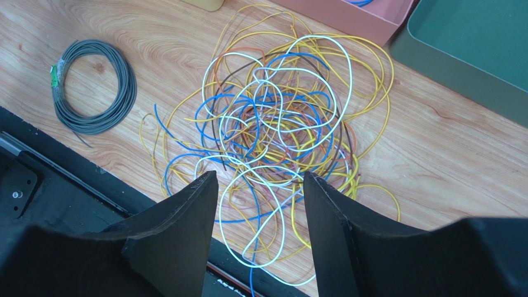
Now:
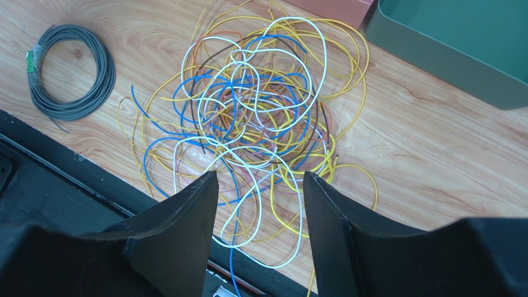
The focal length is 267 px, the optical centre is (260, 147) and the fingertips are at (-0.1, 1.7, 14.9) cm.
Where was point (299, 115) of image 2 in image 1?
[323, 135]
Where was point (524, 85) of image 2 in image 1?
out of view
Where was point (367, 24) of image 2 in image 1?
[393, 42]
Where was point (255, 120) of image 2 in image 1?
[278, 139]
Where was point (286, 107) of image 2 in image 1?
[310, 127]
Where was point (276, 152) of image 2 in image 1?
[298, 171]
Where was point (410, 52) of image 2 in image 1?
[438, 72]
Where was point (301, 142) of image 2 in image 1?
[324, 162]
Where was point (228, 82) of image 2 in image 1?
[250, 100]
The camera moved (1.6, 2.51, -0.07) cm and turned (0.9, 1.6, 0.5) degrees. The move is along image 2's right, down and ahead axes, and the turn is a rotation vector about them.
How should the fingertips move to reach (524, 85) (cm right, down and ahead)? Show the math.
Match in image 1: out of view, so can't triangulate
Depth by eye ≈ 22.7 cm
Right of the camera ≈ 22.7 cm
Down from the camera ≈ -5.3 cm
Offset = (right, down, depth) - fingertips = (22.7, -5.3, 22.7) - (-0.1, 1.7, 14.9) = (22.8, -7.0, 7.8) cm
Between the fingers? no
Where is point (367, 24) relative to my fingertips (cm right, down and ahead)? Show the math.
Match in image 1: (393, 42)
Lens distortion: small
With the camera's turn undone = (393, 42) rotated by (-0.9, -1.6, -0.5) degrees = (382, 47)
Parallax in y = 47 - 24 = 23 px
Pixels from centre = 47 - 147 = -100 px
Depth = (focal length * move down - pixels from centre * move ahead) / parallax = (267 * 2.51 - (-100) * (-0.07)) / 23 = (670.17 - 7) / 23 = 663.17 / 23 = 28.8 cm
Right of the camera ≈ 11.7 cm
Down from the camera ≈ -13.4 cm
Offset = (right, down, depth) - fingertips = (11.7, -13.4, 28.8) - (-0.1, 1.7, 14.9) = (11.8, -15.1, 13.9) cm
Between the fingers? no
